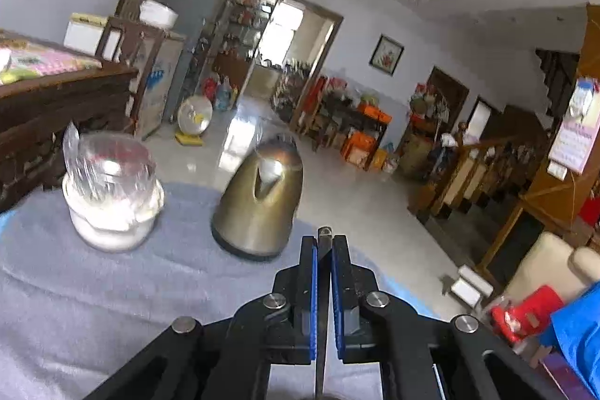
Prompt: Is the strip of image to the left of the plastic-wrapped jar narrower than the strip to its right? Answer in JSON.
Response: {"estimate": "yes"}

Prompt: Looking at this photo directly, which side of the picture is the plastic-wrapped jar on, left or right? Answer in JSON.
Response: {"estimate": "left"}

